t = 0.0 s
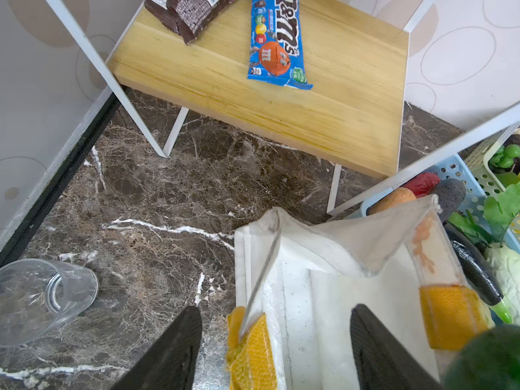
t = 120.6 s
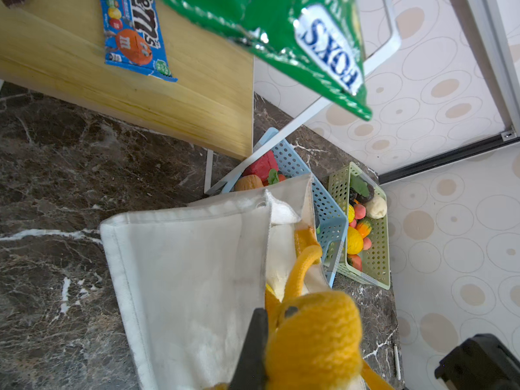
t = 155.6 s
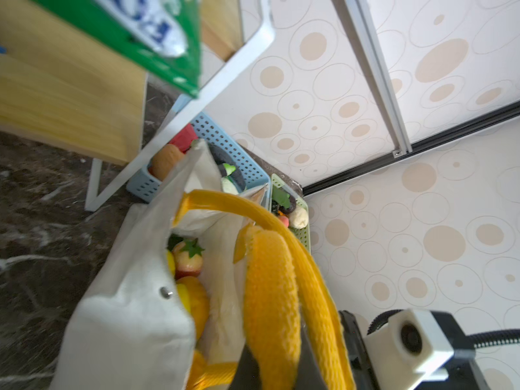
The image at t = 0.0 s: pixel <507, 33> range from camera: 12.7 in.
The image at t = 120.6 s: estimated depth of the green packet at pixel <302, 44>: 3.4 in.
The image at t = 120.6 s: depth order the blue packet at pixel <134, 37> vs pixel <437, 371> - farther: The blue packet at pixel <134, 37>.
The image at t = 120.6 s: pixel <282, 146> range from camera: 19.1 in.
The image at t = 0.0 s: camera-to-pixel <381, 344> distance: 2.7 in.
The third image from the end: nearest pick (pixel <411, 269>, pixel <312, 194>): Pixel <411, 269>.
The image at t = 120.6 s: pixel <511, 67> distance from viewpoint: 16.9 in.
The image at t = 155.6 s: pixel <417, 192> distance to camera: 29.2 in.
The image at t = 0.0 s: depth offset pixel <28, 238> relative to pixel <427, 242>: 6.2 in.
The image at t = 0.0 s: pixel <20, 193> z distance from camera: 13.6 in.
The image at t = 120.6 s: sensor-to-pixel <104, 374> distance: 11.4 in.
